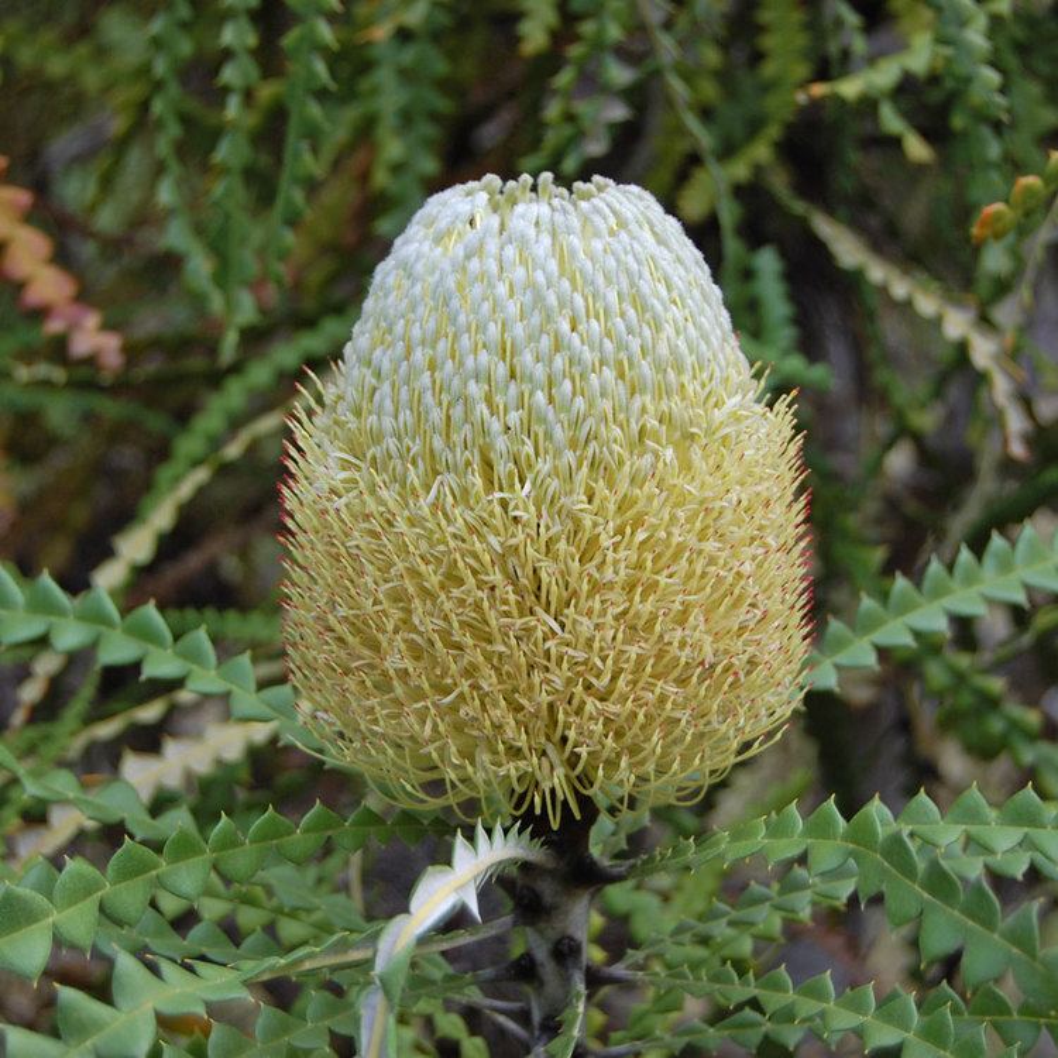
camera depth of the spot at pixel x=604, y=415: 33.1cm
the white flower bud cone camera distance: 33.0cm
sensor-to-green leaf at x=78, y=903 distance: 33.0cm
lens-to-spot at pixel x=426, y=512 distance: 33.1cm
